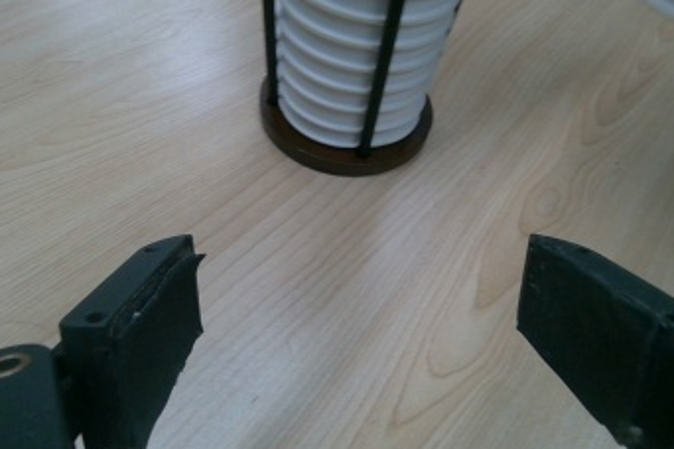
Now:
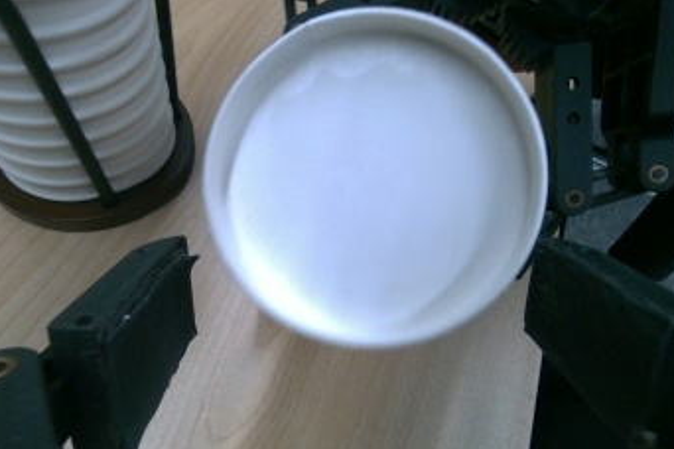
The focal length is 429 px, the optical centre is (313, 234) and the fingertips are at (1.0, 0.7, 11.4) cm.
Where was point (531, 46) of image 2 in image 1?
out of view
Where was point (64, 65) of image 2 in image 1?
[410, 20]
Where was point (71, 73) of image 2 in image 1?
[410, 29]
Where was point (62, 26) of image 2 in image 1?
out of view
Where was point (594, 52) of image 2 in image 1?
out of view
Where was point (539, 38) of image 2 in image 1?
out of view
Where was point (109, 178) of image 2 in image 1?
[375, 131]
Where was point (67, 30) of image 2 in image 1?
out of view
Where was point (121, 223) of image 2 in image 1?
[364, 174]
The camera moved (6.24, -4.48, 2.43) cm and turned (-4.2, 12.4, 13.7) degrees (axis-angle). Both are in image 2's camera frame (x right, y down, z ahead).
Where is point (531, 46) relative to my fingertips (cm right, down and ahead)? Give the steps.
Match in image 1: out of view, so can't triangulate
Estimated depth ≈ 13.0 cm
Right of the camera = (x − centre x) × depth ÷ focal length = (531 − 313) × 13.0 ÷ 429 = 6.6 cm
Down from the camera = (y − centre y) × depth ÷ focal length = (46 − 234) × 13.0 ÷ 429 = -5.7 cm
From the fingertips = (right, down, depth) − fingertips = (6.6, -5.7, 13.0) − (1.0, 0.7, 11.4) = (5.6, -6.4, 1.6) cm
Would closing now pinch that exact spot? no
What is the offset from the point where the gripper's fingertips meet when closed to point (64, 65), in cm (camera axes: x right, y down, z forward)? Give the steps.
Match in image 1: (410, 20)
Lens distortion: small
Corrected for the turn = (410, 20) rotated by (4.2, -12.4, -13.7) degrees = (260, -24)
Parallax in x = 260 − 64 = 196 px
Pixels from centre = 260 − 313 = -53 px
Depth = (focal length × move right − pixels from centre × move ahead) ÷ parallax = (429 × 6.24 − (-53) × 2.43) ÷ 196 = (2676.96 − (-128.79)) ÷ 196 = 2805.75 ÷ 196 = 14.3 cm
Right of the camera = (x − centre x) × depth ÷ focal length = (64 − 313) × 14.3 ÷ 429 = -8.3 cm
Down from the camera = (y − centre y) × depth ÷ focal length = (65 − 234) × 14.3 ÷ 429 = -5.6 cm
From the fingertips = (right, down, depth) − fingertips = (-8.3, -5.6, 14.3) − (1.0, 0.7, 11.4) = (-9.3, -6.3, 2.9) cm
Would closing now pinch that exact spot? no
